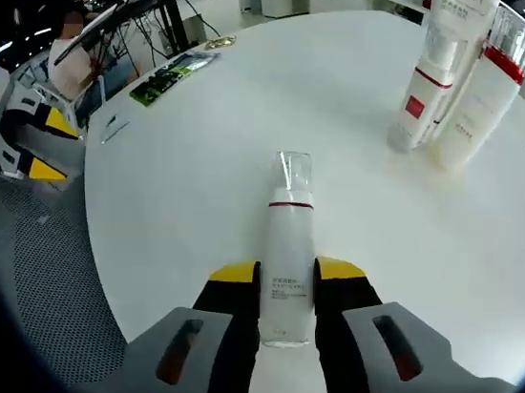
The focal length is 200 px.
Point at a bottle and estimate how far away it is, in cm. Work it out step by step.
Location: (287, 264)
Endpoints: (266, 248), (313, 250)
Size in pixels = sqrt((313 - 266)^2 + (250 - 248)^2) = 47 px
Actual size: about 2.5 cm
Distance from the camera = focal length * actual size / size in pixels = 200 * 2.5 / 47 = 10.6 cm
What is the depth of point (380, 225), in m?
0.136
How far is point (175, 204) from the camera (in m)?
0.151
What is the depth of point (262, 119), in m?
0.201
